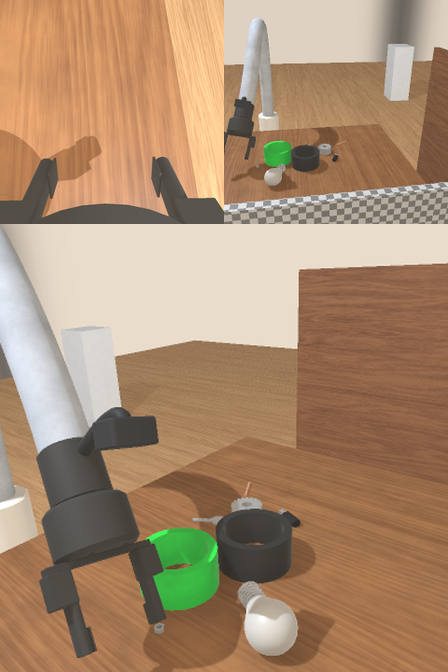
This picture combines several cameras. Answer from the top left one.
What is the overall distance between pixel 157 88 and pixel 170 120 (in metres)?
0.04

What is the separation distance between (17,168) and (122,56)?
159 mm

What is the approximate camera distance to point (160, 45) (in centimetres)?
28.4

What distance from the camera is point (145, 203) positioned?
220 mm

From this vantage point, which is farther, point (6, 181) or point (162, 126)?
point (162, 126)

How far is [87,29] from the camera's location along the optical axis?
265 mm

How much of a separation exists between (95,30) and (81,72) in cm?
5.7

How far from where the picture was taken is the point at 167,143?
9.67 inches

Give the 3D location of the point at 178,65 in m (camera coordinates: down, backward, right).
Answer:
(-0.210, -1.085, 0.303)

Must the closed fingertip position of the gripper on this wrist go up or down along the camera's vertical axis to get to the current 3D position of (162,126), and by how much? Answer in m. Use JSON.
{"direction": "up", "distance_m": 0.023}

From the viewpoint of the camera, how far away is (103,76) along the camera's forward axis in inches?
9.88

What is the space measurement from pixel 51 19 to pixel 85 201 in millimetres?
192

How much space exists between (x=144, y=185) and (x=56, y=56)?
158mm

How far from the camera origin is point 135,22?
28.5 cm

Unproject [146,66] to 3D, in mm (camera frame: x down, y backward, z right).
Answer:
(-51, -269, 39)

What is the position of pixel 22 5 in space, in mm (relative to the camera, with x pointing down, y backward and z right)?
(-116, -253, -98)

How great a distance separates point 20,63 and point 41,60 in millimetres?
21

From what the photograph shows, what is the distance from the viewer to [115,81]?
0.25m

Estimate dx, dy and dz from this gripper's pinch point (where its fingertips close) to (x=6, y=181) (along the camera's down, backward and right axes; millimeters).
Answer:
(21, -38, -84)

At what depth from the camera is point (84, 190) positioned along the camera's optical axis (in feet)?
0.69

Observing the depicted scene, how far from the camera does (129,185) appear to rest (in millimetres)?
221
